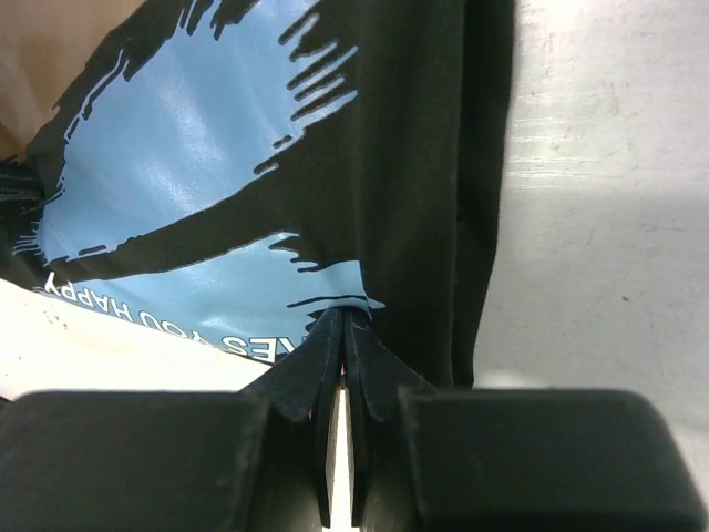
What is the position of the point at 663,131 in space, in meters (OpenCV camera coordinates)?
(0.069, -0.030, 0.096)

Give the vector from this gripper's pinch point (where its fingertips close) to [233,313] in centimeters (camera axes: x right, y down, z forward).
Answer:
(-4.0, -0.1, 0.6)

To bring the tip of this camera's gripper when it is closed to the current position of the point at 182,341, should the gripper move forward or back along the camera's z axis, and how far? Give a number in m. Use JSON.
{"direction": "forward", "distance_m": 0.071}

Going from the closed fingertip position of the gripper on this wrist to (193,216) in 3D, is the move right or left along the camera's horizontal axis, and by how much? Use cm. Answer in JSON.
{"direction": "left", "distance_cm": 5.1}

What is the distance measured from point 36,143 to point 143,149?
0.234ft

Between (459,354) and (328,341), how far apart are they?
0.169 ft

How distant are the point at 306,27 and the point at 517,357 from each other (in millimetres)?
113

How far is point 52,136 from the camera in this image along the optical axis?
0.569 ft

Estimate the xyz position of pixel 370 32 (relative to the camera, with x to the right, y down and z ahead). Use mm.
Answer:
(4, -55, 102)

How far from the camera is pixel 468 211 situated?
4.70 inches

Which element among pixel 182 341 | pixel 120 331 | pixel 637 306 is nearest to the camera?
pixel 637 306

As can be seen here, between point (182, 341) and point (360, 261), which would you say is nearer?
point (360, 261)

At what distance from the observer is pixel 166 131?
14.0 cm

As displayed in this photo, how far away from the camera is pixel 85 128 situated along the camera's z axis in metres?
0.160

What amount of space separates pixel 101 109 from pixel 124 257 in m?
0.055

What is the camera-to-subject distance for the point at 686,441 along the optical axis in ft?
0.409

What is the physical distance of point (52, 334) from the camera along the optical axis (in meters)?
0.287

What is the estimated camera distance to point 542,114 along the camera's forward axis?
106mm

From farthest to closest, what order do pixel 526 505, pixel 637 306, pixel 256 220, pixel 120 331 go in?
pixel 120 331, pixel 256 220, pixel 637 306, pixel 526 505

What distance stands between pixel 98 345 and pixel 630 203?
28.2 cm

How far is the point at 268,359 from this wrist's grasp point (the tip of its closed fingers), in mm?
34

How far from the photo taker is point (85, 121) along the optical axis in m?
0.158

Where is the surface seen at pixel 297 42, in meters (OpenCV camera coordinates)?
(-0.014, -0.057, 0.111)

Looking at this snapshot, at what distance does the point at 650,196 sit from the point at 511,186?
32 mm

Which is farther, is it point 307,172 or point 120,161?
point 120,161

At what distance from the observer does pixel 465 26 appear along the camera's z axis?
9.9 centimetres
